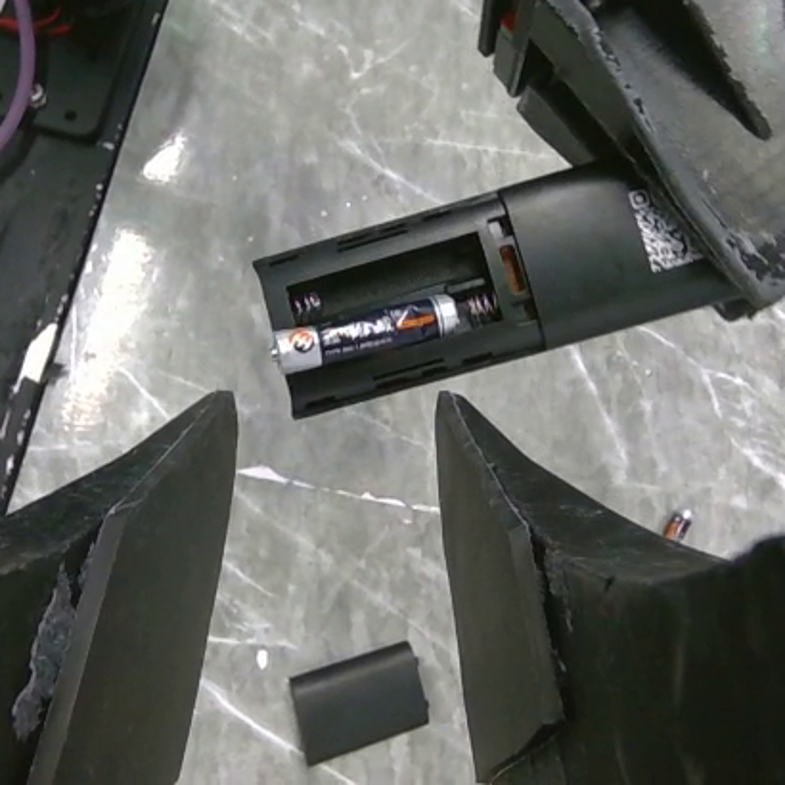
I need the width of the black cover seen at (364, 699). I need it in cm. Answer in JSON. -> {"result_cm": 3.9}
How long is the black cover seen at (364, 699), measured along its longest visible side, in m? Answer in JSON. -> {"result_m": 0.061}
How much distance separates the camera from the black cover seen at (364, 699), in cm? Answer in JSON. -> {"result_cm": 35.5}
